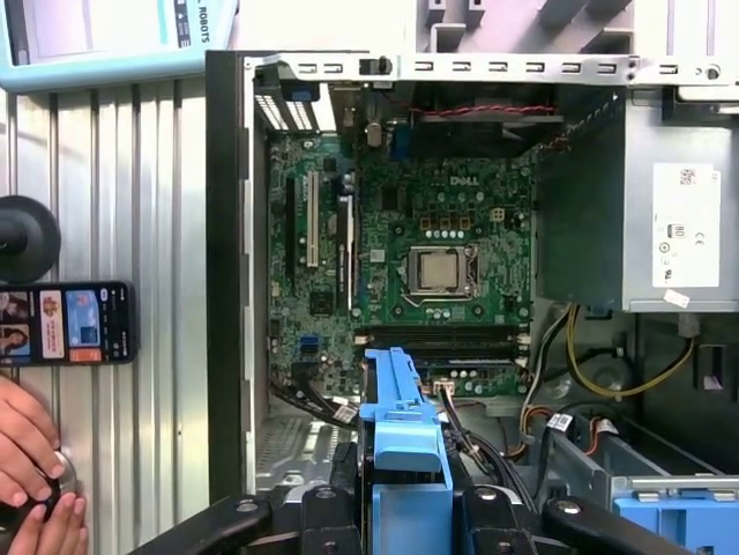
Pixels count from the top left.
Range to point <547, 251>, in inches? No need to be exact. Roughly 16 inches.
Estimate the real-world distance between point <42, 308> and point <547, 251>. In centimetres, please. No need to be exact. roughly 48 centimetres
